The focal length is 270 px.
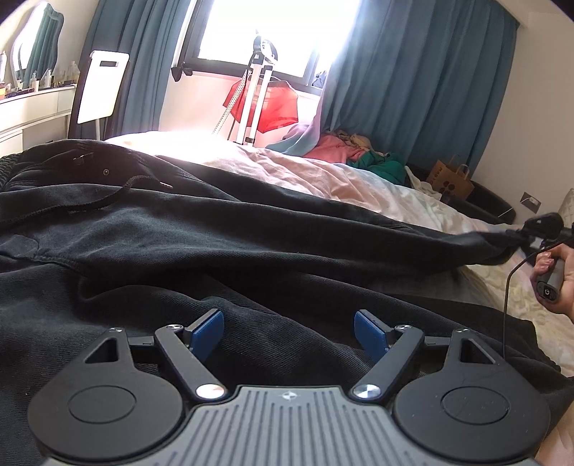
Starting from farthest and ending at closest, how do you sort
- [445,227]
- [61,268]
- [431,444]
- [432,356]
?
[445,227] > [61,268] > [432,356] > [431,444]

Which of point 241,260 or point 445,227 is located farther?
point 445,227

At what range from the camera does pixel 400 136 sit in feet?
5.399

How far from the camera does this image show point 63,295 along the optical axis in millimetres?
151

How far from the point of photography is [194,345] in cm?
9.6

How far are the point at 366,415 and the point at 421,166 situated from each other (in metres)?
2.070

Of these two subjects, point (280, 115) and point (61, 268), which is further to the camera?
point (280, 115)

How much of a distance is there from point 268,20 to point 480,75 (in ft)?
5.672

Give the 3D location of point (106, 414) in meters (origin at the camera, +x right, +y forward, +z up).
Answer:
(-0.044, 0.043, -0.041)

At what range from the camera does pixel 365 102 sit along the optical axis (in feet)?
4.951

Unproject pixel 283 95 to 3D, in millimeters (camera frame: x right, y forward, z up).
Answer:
(-27, 1252, 790)

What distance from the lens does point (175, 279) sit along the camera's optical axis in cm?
20.6

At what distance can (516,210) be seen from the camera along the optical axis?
1.371m

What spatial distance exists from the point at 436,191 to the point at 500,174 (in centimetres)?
66.9

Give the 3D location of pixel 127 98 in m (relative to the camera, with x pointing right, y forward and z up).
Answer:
(-1.079, 1.350, 0.987)

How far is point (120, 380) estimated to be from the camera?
0.056m

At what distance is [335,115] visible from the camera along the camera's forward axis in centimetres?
144.2

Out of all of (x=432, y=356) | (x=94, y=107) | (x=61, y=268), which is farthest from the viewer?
(x=94, y=107)

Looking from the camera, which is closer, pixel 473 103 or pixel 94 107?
pixel 94 107

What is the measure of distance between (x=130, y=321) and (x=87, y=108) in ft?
4.400

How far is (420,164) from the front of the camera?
175.7cm

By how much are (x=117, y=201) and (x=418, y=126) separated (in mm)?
1884

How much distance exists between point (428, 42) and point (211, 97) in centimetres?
160.7
